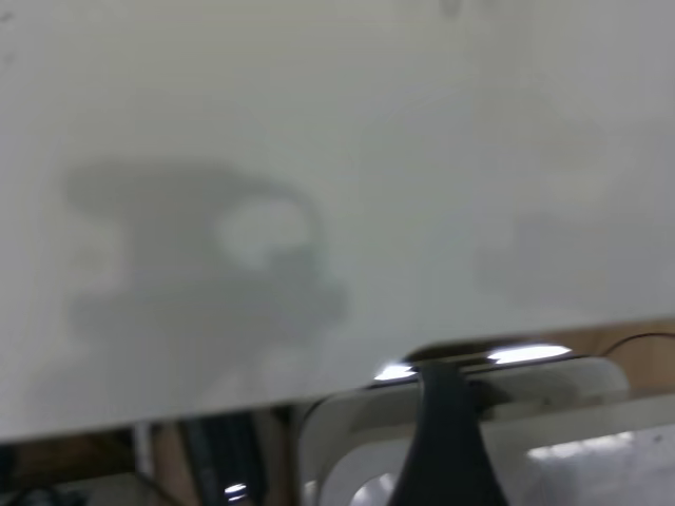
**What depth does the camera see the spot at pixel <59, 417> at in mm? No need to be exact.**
Around 389 millimetres.

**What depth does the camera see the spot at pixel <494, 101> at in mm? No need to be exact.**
Around 422 millimetres.

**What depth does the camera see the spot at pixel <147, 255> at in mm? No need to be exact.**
Around 391 millimetres.

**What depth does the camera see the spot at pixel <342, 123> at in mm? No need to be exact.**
Around 406 millimetres.

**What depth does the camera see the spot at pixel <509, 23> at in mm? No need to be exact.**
Around 420 millimetres.

